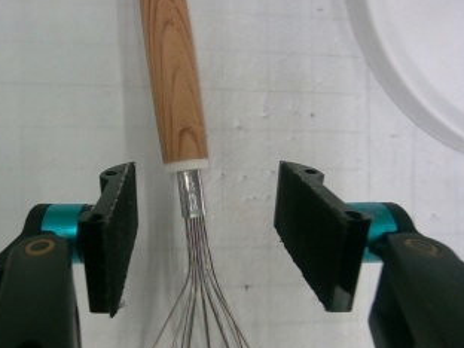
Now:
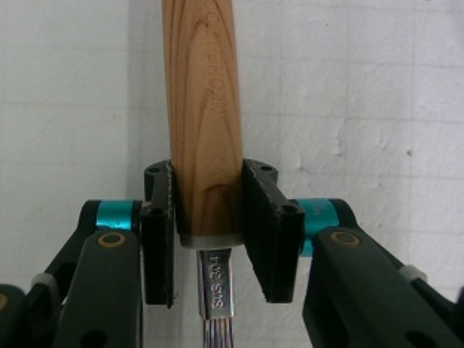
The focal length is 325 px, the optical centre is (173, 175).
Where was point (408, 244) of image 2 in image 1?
hidden
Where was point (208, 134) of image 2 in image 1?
[171, 95]
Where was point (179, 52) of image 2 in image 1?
[150, 44]
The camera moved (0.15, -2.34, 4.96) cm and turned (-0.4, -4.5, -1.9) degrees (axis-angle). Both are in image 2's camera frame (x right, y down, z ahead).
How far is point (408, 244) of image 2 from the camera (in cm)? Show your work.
Match in image 1: hidden, so can't triangulate
Depth ~ 12.3 cm
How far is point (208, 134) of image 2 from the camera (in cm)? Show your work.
Match in image 1: (171, 95)
Lens distortion: small
With the camera's turn undone = (171, 95) rotated by (0.4, 4.5, 1.9) degrees = (199, 93)
Parallax in y = 93 - 134 = -41 px
Pixels from centre = 93 - 175 = -82 px
Depth = (focal length * move down - pixels from centre * move ahead) / parallax = (325 * (-2.34) - (-82) * 4.96) / (-41) = (-760.5 - (-406.72)) / (-41) = -353.78 / (-41) = 8.6 cm
